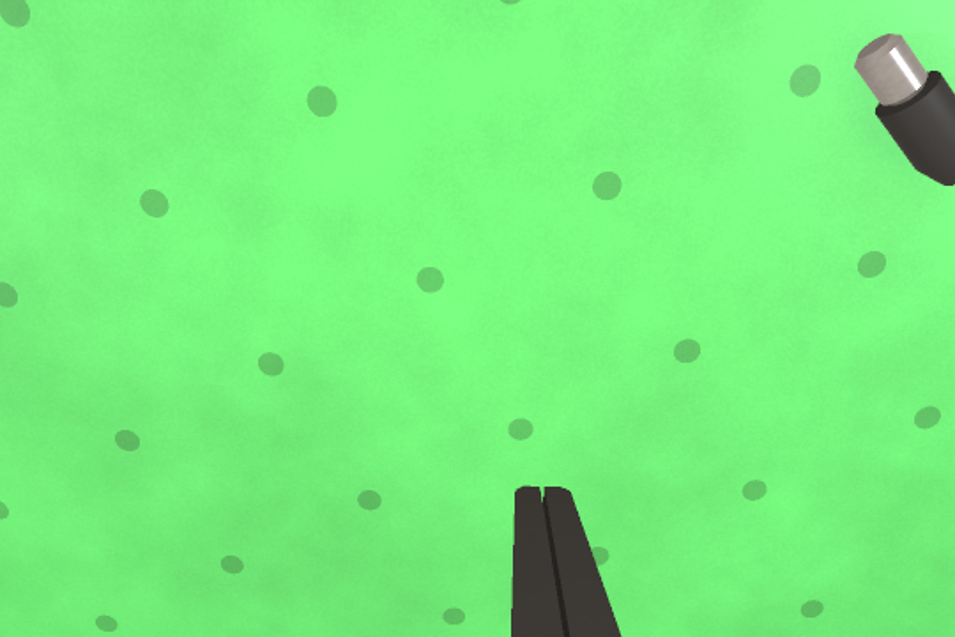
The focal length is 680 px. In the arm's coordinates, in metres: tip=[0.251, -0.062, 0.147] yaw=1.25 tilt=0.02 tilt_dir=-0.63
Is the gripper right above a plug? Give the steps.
Plug: pixel (920, 112)
Going straight down, the gripper lands at: (519, 307)
Gap right in the image ≈ 0.087 m
Gap up in the image ≈ 0.053 m
Image right, in the arm's axes = (cos(yaw), sin(yaw)) = (cos(1.25), sin(1.25)) = (0.315, 0.949)
Image up, in the arm's axes = (-sin(yaw), cos(yaw)) = (-0.949, 0.315)
Move = gap right · image right + gap up · image up = 0.087 · (0.315, 0.949) + 0.053 · (-0.949, 0.315) = (-0.023, 0.099) m
Goal = tip + move = (0.251, -0.062) + (-0.023, 0.099) = (0.228, 0.037) m
Distance to move = √((-0.023)² + 0.099²) = 0.102 m
Lined up (within 0.02 m)? 0.102 ≥ 0.02, so no
